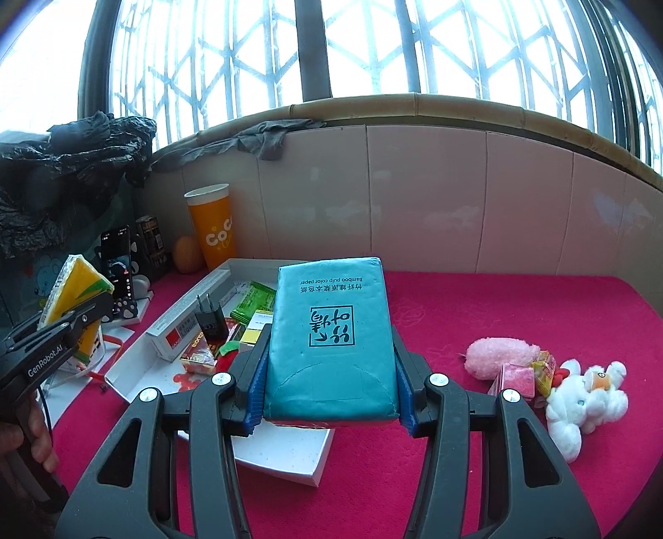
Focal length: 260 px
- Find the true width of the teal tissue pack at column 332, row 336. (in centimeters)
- around 5 centimeters
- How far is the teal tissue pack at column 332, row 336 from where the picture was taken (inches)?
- around 4 inches
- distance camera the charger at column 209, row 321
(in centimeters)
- around 26 centimeters
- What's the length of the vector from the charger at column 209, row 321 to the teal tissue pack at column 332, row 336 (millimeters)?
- around 218 millimeters
